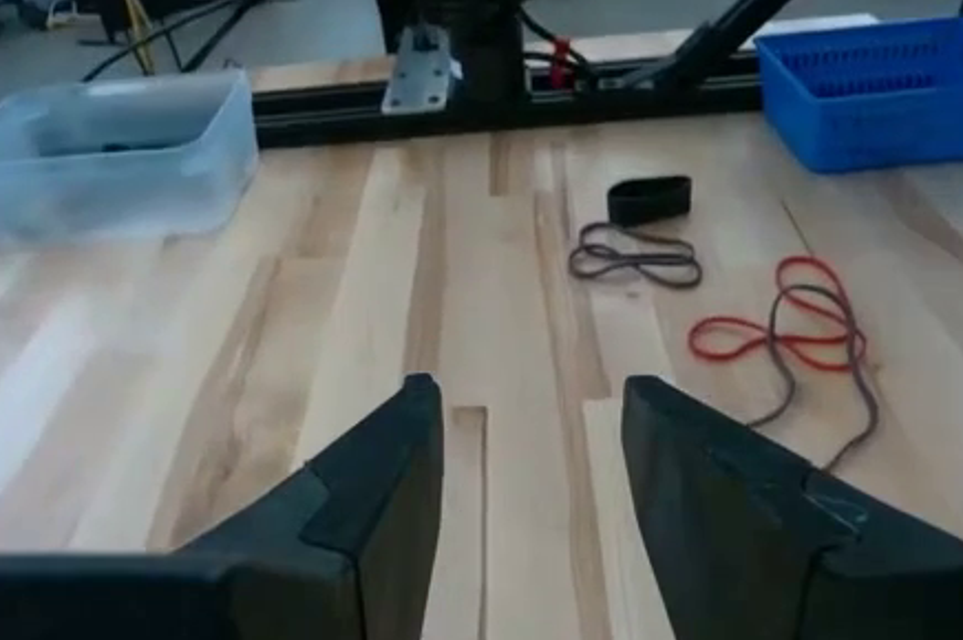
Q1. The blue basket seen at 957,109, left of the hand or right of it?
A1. right

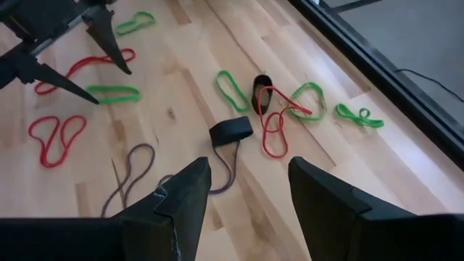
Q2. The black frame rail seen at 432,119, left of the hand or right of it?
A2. right

